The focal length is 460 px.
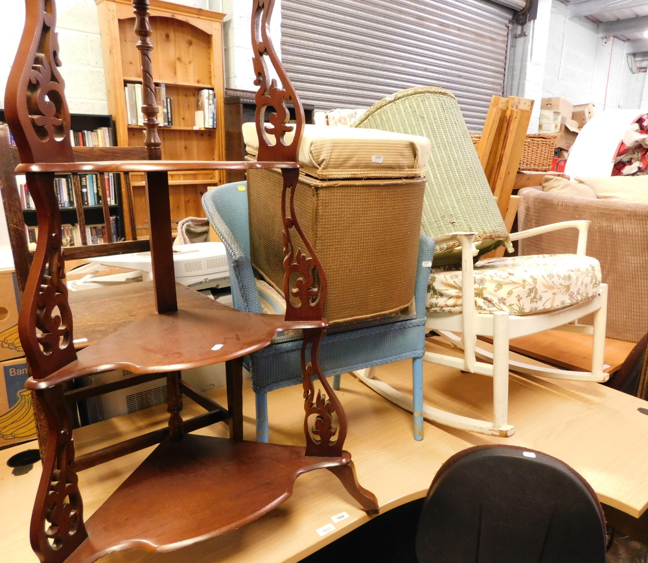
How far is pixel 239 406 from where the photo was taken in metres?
1.08

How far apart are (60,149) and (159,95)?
8.05ft

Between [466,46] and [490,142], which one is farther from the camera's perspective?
[466,46]

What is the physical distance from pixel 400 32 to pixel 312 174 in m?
3.70

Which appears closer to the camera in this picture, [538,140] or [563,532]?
[563,532]

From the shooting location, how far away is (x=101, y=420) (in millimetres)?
1341

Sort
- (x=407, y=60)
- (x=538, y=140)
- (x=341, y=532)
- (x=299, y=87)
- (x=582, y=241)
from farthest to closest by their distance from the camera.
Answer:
(x=407, y=60) > (x=299, y=87) > (x=538, y=140) > (x=582, y=241) > (x=341, y=532)

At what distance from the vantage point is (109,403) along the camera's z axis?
134 centimetres

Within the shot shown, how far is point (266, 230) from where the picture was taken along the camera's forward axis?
1.13 meters

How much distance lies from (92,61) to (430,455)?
2.84m

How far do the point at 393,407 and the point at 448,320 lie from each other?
0.36m

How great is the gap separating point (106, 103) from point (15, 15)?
22.9 inches

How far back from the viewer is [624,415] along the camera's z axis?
145 centimetres

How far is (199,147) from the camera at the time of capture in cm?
315

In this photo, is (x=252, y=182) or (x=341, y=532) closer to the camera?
(x=341, y=532)

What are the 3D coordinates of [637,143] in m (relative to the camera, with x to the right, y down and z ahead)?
(1.74, -0.77, 2.59)

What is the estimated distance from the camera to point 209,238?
1.99 metres

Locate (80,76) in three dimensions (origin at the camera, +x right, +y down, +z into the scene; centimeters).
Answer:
(-143, -120, 272)

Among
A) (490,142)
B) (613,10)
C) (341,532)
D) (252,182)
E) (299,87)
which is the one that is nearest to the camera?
(341,532)

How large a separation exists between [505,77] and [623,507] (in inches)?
198

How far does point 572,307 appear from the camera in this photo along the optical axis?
1370 mm

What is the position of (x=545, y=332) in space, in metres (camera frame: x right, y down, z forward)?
(1.02, 0.23, 2.14)

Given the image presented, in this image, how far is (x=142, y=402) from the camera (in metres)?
1.39
